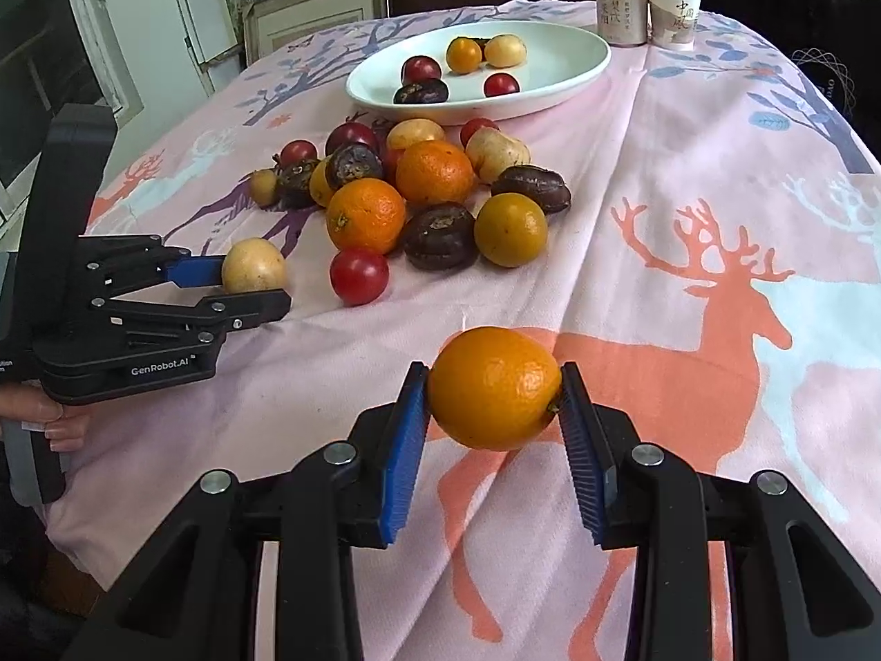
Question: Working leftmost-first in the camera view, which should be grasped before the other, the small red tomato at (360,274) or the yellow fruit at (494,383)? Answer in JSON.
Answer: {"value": "the small red tomato"}

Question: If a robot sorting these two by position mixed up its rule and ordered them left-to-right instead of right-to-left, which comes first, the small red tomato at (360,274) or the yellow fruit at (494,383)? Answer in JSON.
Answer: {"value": "the small red tomato"}

